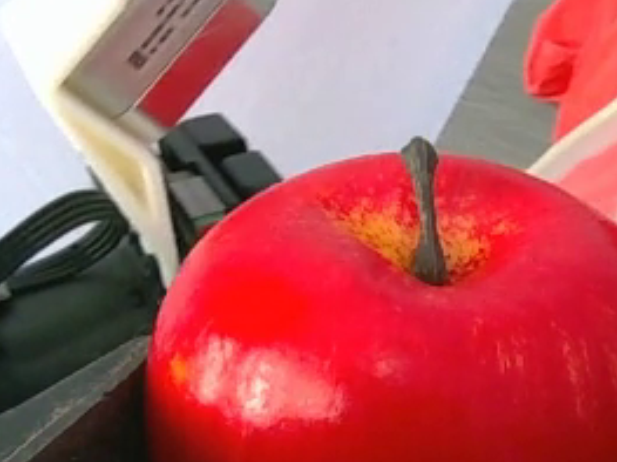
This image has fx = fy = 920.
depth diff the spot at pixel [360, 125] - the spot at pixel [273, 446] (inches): 28.1
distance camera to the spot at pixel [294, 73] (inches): 31.0
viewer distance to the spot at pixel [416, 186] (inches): 5.0
